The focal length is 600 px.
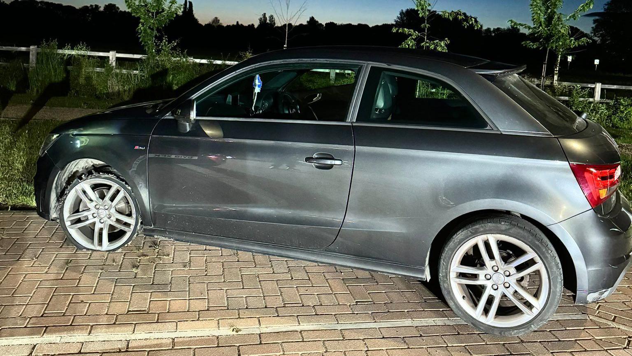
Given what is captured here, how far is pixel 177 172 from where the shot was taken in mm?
4555

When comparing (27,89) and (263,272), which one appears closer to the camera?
(263,272)

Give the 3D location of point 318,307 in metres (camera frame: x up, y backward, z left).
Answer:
(-0.93, -4.27, -0.02)

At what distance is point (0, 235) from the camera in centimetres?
533

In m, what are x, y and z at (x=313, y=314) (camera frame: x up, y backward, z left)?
(-0.95, -4.16, 0.02)

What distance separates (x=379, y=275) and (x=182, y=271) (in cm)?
159

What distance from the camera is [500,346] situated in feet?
12.7

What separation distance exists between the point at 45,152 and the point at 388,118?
295 cm

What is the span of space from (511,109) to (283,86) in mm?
1893

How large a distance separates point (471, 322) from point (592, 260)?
0.88 meters

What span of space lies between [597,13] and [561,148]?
4074cm

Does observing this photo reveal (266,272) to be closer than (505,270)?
No

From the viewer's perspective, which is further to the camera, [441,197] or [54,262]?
[54,262]

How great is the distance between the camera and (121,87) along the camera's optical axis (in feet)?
47.9

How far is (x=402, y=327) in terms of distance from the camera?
404 centimetres

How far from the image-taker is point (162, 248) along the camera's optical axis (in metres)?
5.22

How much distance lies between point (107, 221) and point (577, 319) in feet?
12.2

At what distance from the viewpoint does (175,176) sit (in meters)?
4.57

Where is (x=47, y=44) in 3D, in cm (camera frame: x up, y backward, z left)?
(362, -1616, 726)

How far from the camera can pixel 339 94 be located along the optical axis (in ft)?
14.6

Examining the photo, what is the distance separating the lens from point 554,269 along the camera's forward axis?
12.4ft

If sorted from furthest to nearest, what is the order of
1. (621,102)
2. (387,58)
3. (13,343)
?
(621,102) → (387,58) → (13,343)

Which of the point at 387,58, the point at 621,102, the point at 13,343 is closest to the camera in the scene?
the point at 13,343
